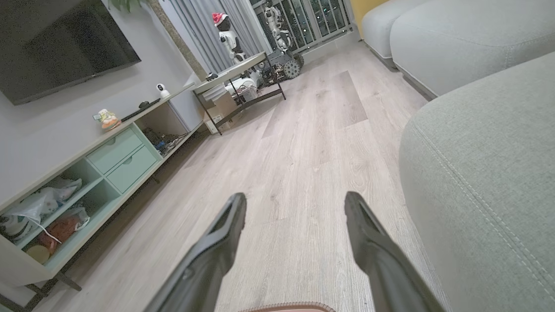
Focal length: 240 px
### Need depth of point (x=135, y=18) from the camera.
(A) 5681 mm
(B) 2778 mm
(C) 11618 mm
B

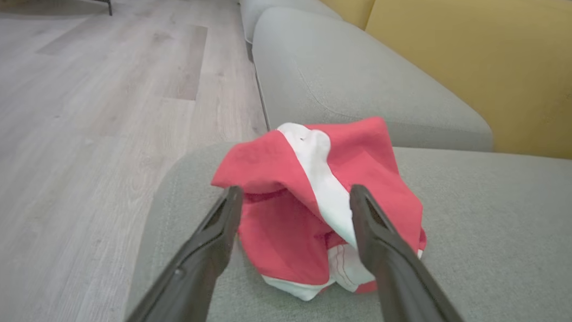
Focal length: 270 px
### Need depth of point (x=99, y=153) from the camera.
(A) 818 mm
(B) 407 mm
A

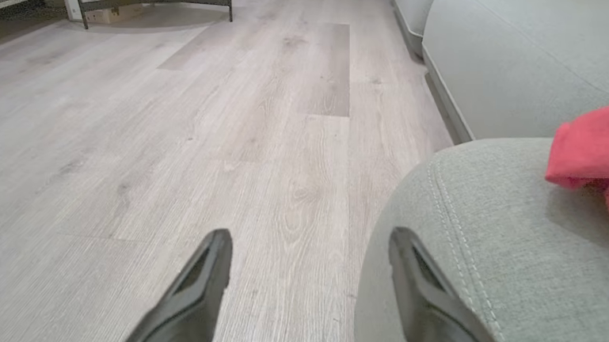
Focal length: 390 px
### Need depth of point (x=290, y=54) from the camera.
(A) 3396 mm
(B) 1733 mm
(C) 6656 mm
B

